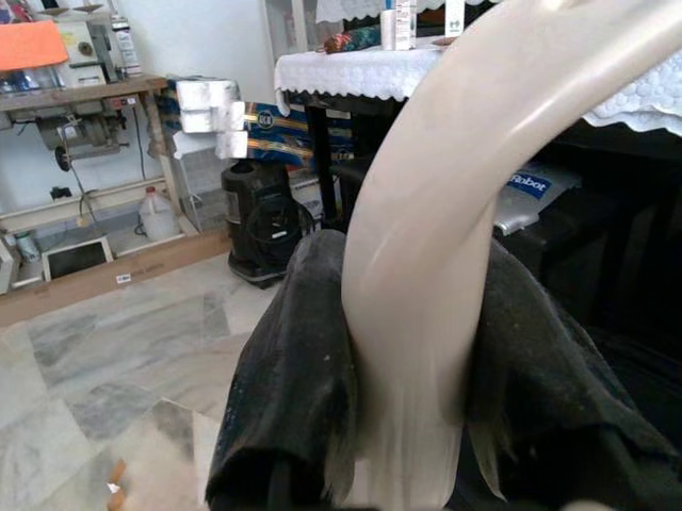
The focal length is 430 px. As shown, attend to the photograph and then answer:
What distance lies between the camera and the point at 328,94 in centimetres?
129.9

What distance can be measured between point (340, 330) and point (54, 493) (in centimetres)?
113.1

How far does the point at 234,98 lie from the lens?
1.589 metres

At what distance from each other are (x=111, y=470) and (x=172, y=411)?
167mm

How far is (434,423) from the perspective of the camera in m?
0.071

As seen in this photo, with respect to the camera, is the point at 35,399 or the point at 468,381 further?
the point at 35,399

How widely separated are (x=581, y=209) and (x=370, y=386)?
0.913 metres

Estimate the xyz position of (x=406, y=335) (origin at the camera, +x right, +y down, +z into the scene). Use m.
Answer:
(0.009, 0.012, 0.060)

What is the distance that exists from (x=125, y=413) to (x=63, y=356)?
14.70 inches

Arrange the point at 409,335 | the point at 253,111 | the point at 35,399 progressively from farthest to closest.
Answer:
the point at 253,111 > the point at 35,399 > the point at 409,335

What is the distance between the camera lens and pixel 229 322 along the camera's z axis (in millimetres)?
1331

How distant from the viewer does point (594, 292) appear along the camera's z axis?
0.937 metres

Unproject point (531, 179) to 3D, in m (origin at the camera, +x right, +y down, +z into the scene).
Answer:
(0.396, -0.143, 0.897)

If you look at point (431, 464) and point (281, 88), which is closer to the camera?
point (431, 464)

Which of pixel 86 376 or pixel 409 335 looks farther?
pixel 86 376

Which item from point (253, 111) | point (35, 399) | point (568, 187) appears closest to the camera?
point (568, 187)

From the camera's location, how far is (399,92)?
1.061 metres

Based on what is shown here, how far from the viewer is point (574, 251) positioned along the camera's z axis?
0.830 meters

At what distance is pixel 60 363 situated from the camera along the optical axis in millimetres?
1240

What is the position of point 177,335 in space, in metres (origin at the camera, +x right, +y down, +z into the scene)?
(-0.495, 0.267, 1.298)

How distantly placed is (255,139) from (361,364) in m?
1.467

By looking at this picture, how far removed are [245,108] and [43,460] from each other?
42.81 inches

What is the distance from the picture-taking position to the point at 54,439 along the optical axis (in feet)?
3.304
